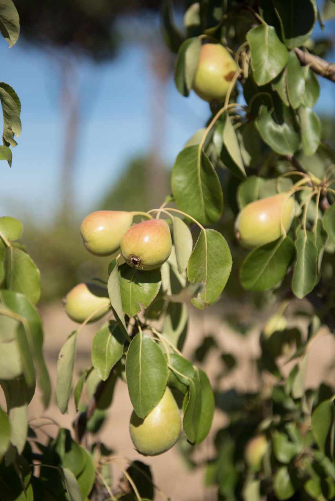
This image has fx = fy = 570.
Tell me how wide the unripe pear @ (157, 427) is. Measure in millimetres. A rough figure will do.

47

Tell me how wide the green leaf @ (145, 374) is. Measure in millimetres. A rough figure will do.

36

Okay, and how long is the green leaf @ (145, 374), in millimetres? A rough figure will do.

72

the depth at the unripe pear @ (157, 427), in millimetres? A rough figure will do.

510

